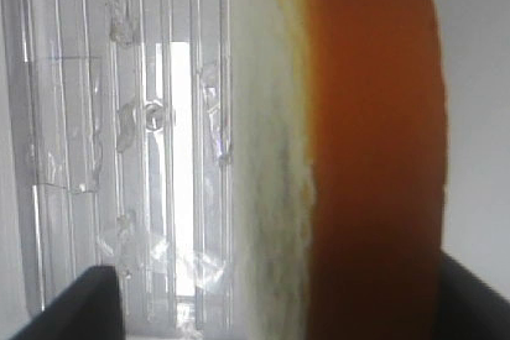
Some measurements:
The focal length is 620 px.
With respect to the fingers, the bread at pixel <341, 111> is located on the right.
